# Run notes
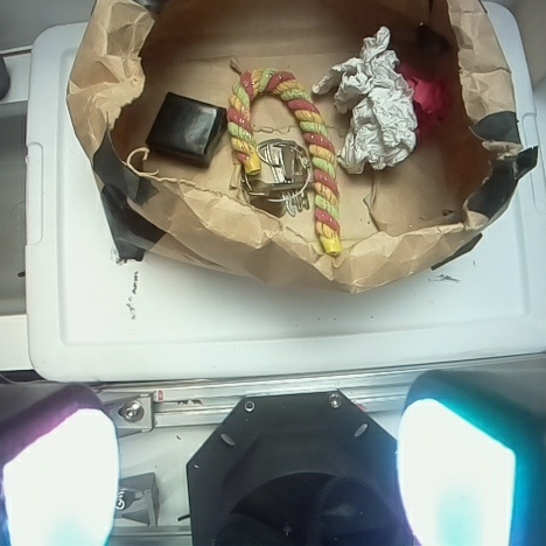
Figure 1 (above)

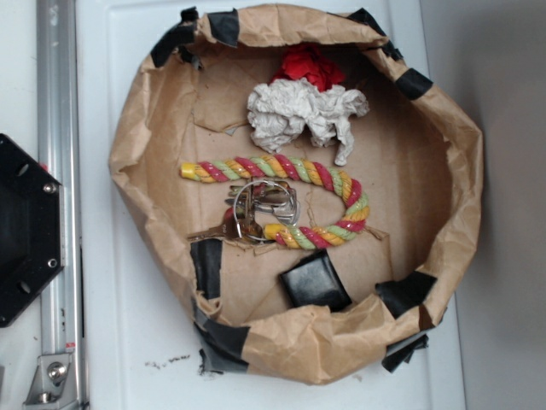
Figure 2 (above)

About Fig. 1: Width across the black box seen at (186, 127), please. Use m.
0.049 m
